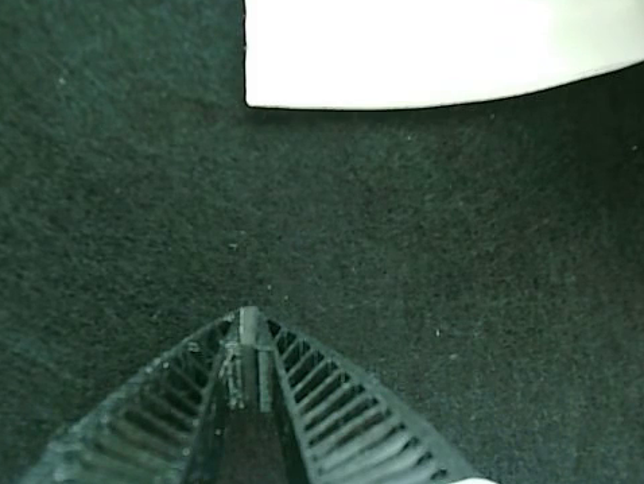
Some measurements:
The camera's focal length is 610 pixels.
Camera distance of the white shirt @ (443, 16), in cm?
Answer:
Roughly 14.8 cm from the viewpoint.
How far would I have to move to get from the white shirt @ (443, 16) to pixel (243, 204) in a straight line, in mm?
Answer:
approx 66 mm
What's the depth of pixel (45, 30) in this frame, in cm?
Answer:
I'd estimate 14.0 cm.
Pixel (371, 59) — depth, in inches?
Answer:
Close to 5.8 in.
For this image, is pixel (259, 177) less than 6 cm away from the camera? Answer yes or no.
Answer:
No.
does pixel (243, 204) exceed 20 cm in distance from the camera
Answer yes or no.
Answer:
No.
